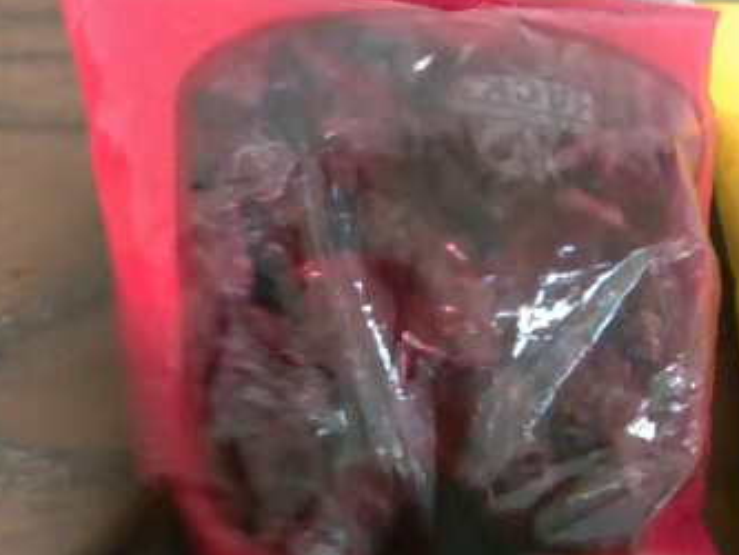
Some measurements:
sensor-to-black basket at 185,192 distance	Black basket not found.
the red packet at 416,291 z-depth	0.088m.
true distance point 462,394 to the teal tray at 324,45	Not found.
